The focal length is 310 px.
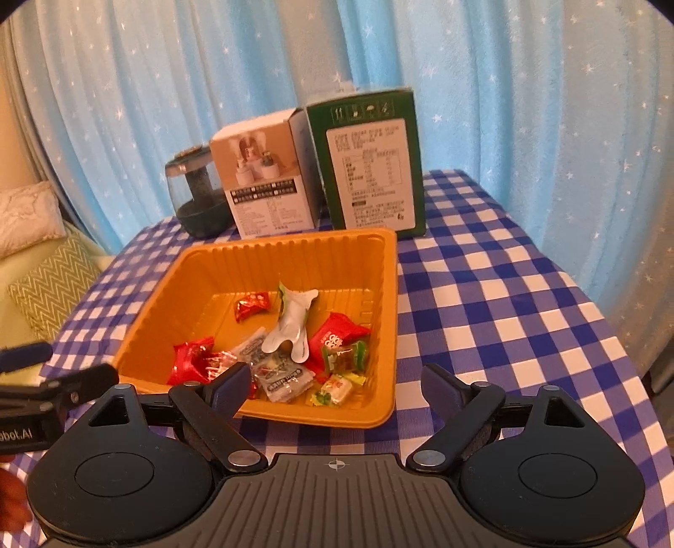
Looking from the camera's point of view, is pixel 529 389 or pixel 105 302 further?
pixel 105 302

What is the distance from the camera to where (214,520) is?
0.125 feet

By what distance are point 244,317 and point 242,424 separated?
13.4 centimetres

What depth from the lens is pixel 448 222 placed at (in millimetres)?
442

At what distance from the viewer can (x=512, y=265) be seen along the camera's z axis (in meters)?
0.34

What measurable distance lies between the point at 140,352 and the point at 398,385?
26.4 centimetres

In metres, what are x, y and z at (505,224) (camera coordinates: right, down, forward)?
(0.250, -0.101, 0.413)

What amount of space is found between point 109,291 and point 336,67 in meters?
0.61

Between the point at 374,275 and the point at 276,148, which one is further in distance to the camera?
the point at 276,148

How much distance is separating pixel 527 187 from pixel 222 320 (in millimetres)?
694

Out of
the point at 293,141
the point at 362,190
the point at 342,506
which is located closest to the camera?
the point at 342,506

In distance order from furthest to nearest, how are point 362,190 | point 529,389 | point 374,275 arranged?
point 362,190, point 374,275, point 529,389

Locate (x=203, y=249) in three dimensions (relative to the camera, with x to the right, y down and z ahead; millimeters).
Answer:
(-171, -54, 374)

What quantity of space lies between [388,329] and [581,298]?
25.0 centimetres

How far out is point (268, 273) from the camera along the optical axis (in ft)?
1.22

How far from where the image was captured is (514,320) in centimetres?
28.7

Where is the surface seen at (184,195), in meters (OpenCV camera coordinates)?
(-0.286, -0.180, 0.521)

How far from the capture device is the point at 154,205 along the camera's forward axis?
3.067 ft

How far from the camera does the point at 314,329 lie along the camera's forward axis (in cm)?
32.9

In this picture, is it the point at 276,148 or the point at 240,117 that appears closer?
the point at 276,148

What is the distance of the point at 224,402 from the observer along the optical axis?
0.10 metres

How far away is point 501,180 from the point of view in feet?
2.13

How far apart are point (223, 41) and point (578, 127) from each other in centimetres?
82.6
